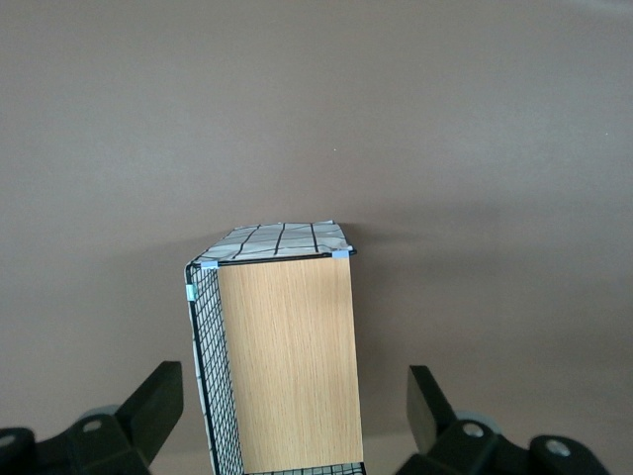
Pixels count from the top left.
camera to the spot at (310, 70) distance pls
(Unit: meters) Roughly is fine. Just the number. 0.53
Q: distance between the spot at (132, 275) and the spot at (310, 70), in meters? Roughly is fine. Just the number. 0.39
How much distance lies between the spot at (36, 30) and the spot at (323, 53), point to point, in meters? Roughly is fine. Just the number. 0.39
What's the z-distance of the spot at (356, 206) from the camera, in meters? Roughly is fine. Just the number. 0.56
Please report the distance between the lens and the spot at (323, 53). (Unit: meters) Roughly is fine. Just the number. 0.52
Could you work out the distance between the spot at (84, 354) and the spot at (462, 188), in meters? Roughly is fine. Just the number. 0.62
